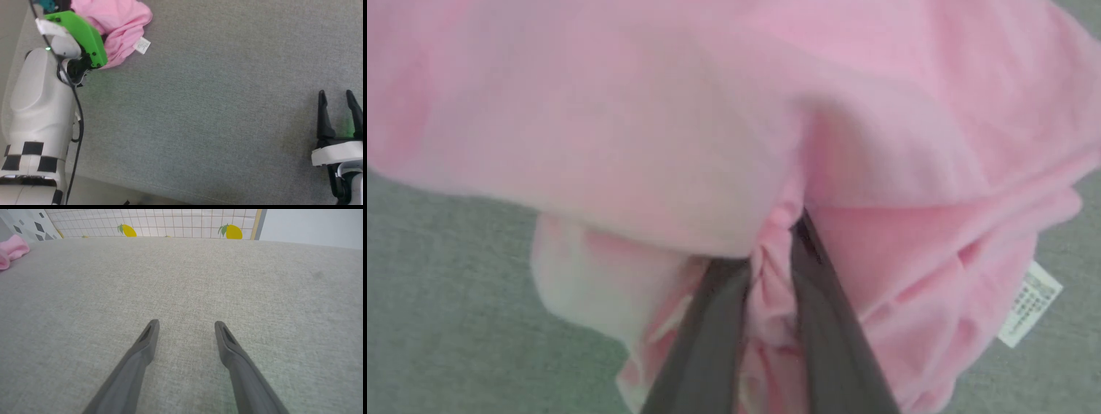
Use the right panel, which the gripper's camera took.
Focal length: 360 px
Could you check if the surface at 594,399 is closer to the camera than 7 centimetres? No
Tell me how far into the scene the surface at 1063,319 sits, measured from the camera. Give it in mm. 115
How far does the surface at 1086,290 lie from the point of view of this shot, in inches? 4.5
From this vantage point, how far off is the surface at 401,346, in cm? 12.5
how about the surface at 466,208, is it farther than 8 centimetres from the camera Yes
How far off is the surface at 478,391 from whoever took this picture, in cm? 12.3
